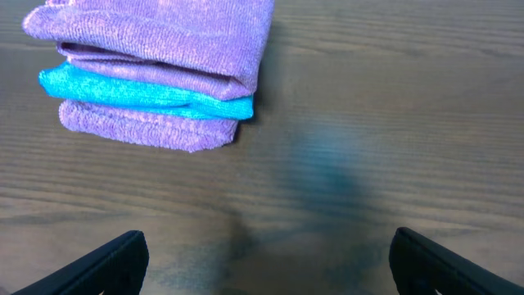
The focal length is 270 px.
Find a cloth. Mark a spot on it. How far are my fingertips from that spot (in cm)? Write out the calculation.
Where the fingertips would meet: at (261, 242), depth ≈ 9.5 cm
Cloth: at (186, 44), depth ≈ 16.2 cm
Forward = object depth - fingertip depth = 16.2 - 9.5 = 6.7 cm
Right of the fingertips ≈ -4.7 cm
Down from the fingertips ≈ -9.7 cm
Straight-line distance = sqrt(forward^2 + right^2 + down^2) = sqrt(6.7^2 + (-4.7)^2 + (-9.7)^2) = 12.7 cm
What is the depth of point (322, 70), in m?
0.268
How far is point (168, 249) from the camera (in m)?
0.181
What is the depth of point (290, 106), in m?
0.244
